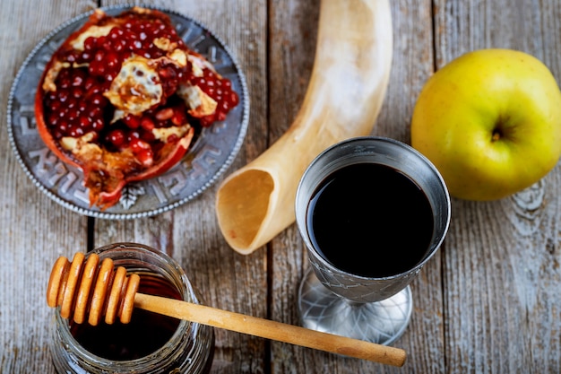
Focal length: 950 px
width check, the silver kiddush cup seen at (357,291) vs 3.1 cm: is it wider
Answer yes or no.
yes
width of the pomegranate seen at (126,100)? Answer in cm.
9.2 cm
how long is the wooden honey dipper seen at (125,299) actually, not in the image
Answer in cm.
16.0 cm
